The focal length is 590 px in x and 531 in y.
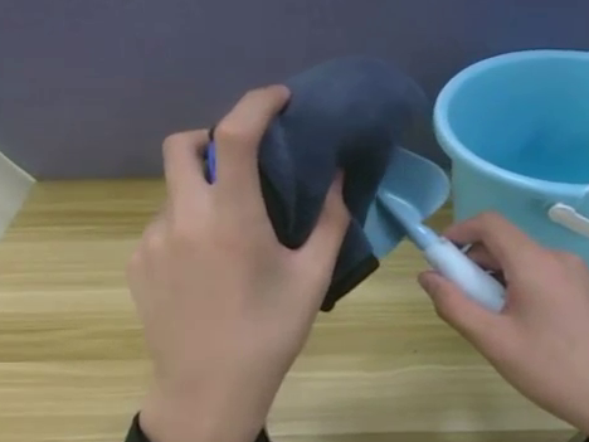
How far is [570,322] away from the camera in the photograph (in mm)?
250

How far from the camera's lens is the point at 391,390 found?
0.493 meters

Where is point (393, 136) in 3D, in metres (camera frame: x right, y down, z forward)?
(0.047, -0.045, 0.278)

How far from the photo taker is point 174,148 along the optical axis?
10.40 inches

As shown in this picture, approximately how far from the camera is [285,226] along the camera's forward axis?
0.260 meters

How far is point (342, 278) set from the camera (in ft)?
0.942

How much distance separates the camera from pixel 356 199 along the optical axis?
0.972 feet

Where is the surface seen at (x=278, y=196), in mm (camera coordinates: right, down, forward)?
(-6, -12, 251)

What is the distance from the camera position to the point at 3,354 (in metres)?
0.574

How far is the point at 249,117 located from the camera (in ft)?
0.791

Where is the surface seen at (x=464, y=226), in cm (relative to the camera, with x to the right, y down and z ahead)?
(9.0, 0.3, 30.2)

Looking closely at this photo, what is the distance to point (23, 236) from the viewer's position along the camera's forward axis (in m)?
0.707
